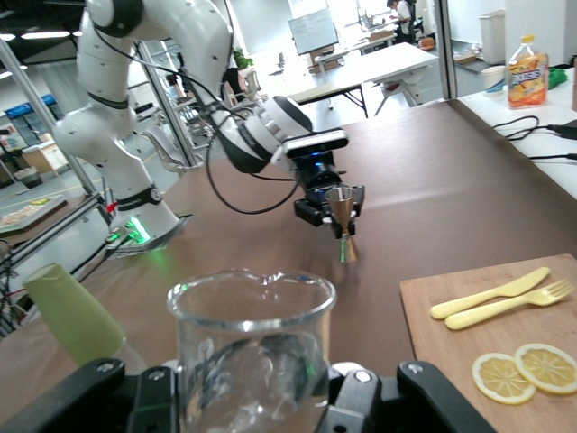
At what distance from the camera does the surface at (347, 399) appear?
99mm.
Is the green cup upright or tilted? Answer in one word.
Tilted
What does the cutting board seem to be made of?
Wood
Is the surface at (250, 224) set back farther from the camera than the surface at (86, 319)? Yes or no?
Yes.
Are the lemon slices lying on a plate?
No
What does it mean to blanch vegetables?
Boil briefly, then cool quickly
